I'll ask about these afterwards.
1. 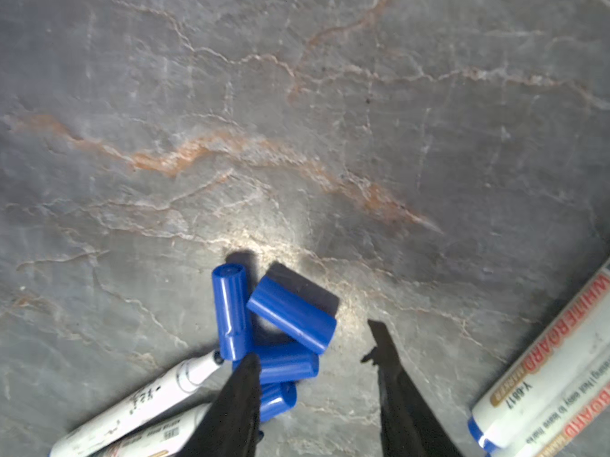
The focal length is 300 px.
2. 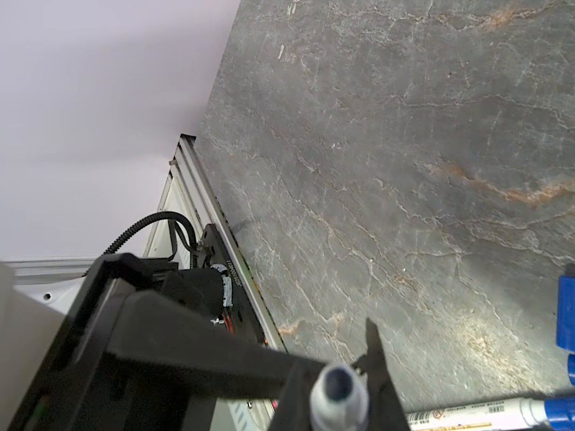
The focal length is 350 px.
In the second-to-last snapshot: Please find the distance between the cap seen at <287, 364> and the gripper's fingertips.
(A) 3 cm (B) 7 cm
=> A
